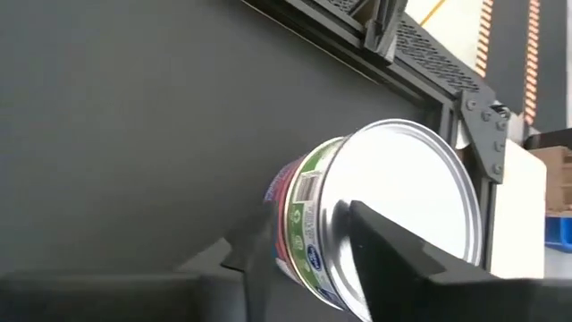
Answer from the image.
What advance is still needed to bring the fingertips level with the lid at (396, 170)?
0.014 m

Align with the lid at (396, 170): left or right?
right

